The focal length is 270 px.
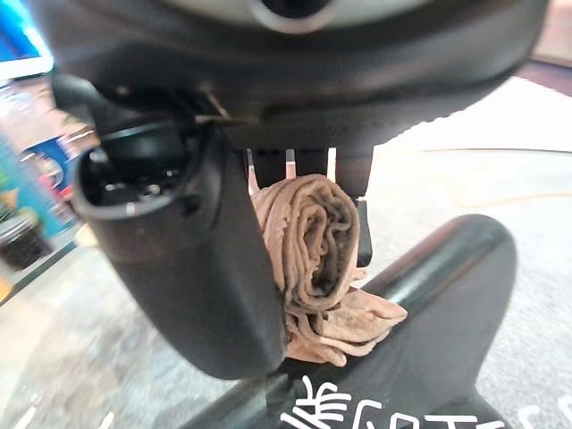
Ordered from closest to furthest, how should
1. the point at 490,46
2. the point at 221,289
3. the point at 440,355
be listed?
the point at 490,46
the point at 221,289
the point at 440,355

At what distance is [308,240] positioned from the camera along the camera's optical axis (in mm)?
91

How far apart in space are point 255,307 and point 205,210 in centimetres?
3.5

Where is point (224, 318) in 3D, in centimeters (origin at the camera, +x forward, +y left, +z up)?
(7.7, 1.7, -2.7)

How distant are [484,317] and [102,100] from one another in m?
0.196

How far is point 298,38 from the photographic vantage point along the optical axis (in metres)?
0.045

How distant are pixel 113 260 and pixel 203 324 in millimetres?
29

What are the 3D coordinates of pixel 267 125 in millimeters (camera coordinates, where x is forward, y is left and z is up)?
(59, 4, 22)

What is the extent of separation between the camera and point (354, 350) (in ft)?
0.366

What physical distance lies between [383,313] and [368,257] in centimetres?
2.4

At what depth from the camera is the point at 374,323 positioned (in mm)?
110

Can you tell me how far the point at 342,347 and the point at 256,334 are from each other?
41 millimetres

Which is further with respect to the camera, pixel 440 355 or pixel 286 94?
pixel 440 355

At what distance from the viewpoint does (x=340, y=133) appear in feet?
0.217

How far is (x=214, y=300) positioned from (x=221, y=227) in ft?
0.070

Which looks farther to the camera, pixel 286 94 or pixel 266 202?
pixel 266 202

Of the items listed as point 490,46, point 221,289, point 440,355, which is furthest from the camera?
point 440,355

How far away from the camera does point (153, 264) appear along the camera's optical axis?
2.48 inches

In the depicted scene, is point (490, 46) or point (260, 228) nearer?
point (490, 46)

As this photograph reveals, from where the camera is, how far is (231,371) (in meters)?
0.089

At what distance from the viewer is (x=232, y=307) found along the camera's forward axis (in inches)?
3.00

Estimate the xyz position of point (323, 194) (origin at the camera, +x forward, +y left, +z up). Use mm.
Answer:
(91, -13, 10)

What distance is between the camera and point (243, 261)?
0.074m
